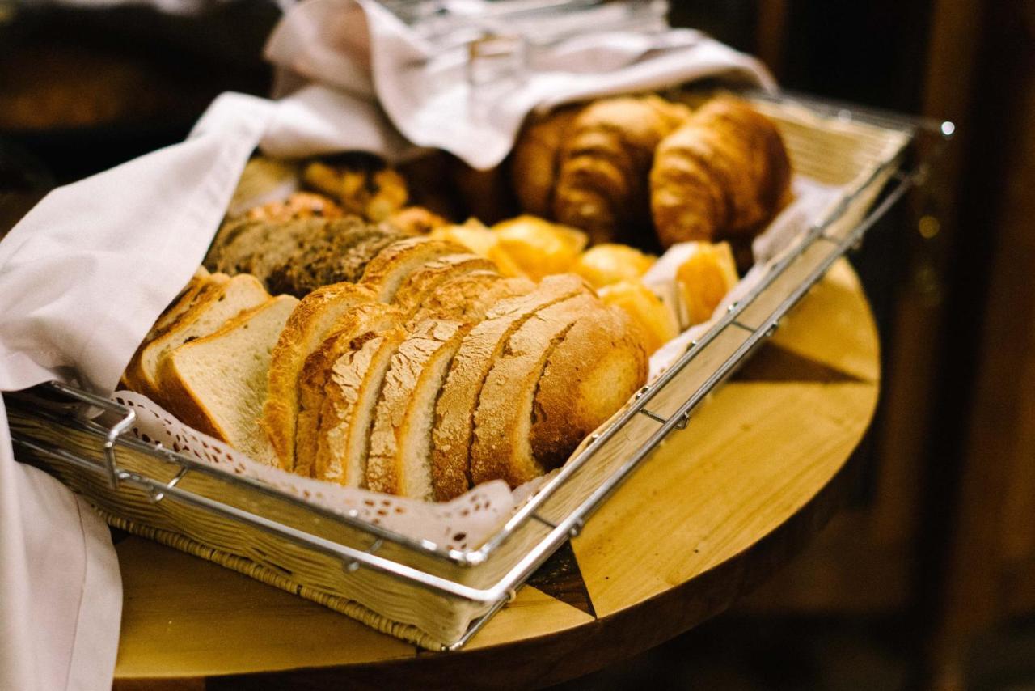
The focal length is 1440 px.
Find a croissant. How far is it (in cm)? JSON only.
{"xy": [718, 175], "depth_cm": 88.4}
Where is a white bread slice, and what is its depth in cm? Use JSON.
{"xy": [475, 376], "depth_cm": 68.2}
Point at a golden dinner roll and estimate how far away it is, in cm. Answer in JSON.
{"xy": [539, 244], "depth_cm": 86.2}
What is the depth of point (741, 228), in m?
0.909
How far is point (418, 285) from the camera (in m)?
0.743
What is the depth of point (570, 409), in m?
0.689
